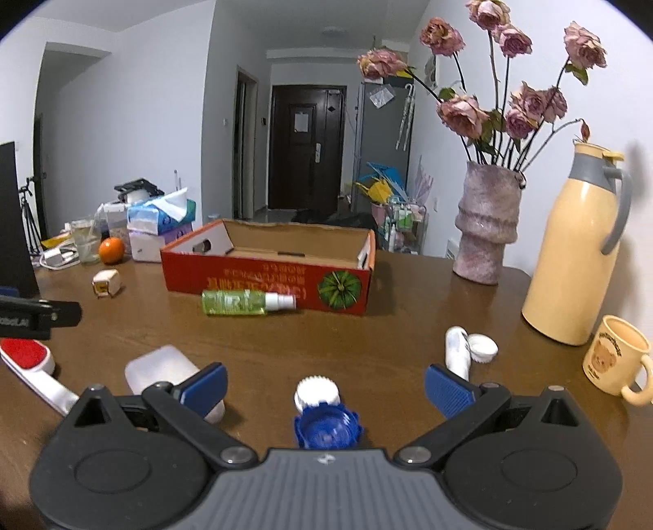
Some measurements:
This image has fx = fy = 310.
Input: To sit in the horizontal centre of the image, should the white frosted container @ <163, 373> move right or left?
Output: right
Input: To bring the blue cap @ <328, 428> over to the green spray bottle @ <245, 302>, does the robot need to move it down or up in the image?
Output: up
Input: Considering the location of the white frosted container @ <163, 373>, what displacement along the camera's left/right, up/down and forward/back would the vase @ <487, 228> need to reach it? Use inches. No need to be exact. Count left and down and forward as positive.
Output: (18, 8, -11)
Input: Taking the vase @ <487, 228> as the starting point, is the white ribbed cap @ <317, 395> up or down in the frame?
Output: down
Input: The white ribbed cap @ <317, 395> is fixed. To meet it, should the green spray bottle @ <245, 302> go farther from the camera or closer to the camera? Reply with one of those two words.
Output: closer
